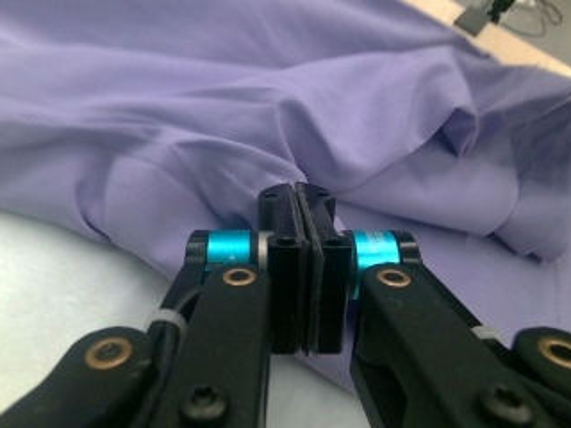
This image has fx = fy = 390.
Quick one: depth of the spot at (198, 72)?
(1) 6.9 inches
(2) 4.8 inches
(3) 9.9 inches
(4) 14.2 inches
(2) 4.8 inches
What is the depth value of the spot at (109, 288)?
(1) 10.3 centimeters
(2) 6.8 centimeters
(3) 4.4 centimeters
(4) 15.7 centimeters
(1) 10.3 centimeters
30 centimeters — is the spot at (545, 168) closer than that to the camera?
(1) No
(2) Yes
(2) Yes
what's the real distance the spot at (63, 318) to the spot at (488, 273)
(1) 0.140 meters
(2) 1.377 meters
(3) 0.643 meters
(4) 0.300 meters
(1) 0.140 meters
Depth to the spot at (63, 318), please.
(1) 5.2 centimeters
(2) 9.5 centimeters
(2) 9.5 centimeters
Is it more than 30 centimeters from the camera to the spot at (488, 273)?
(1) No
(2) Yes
(1) No
